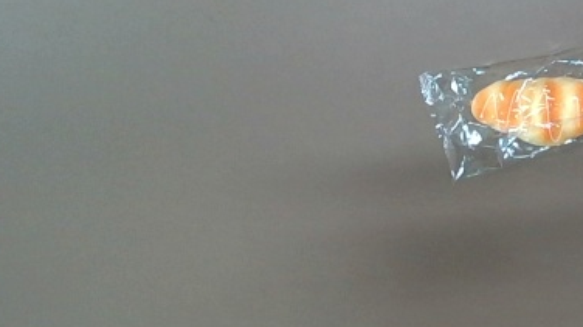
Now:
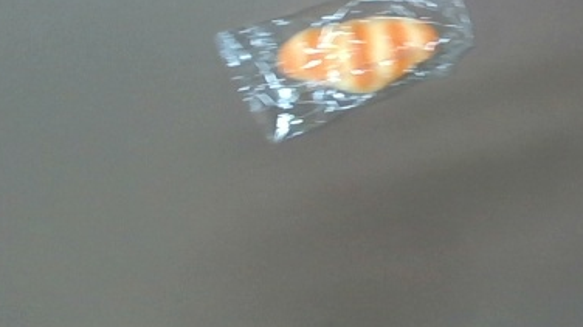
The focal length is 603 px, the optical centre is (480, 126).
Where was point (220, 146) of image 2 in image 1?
[403, 174]
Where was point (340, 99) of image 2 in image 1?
[518, 149]
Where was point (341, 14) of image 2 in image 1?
[536, 71]
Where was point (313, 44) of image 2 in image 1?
[510, 94]
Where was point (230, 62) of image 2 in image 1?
[428, 101]
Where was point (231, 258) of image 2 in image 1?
[391, 279]
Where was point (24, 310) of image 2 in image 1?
[202, 296]
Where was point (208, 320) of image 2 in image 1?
out of view
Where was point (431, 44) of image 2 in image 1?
out of view
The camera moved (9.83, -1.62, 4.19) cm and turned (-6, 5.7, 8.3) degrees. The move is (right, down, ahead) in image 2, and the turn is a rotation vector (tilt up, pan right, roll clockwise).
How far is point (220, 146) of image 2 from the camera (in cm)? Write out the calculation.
Same point in image 1: (403, 174)
Lens distortion: small
Without the rotation = (403, 174) rotated by (6, -5.7, -8.3) degrees = (345, 126)
Disparity in x = 345 - 220 = 125 px
Pixels from centre = 345 - 480 = -135 px
Depth = (focal length · move right - pixels from centre · move ahead) / disparity = (603 · 9.83 - (-135) · 4.19) / 125 = (5927.49 - (-565.65)) / 125 = 6493.14 / 125 = 51.9 cm
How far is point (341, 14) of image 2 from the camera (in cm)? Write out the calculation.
Same point in image 1: (536, 71)
Lens distortion: small
Without the rotation = (536, 71) rotated by (6, -5.7, -8.3) degrees = (463, 4)
Disparity in x = 463 - 341 = 122 px
Pixels from centre = 463 - 480 = -17 px
Depth = (focal length · move right - pixels from centre · move ahead) / disparity = (603 · 9.83 - (-17) · 4.19) / 122 = (5927.49 - (-71.23)) / 122 = 5998.72 / 122 = 49.2 cm
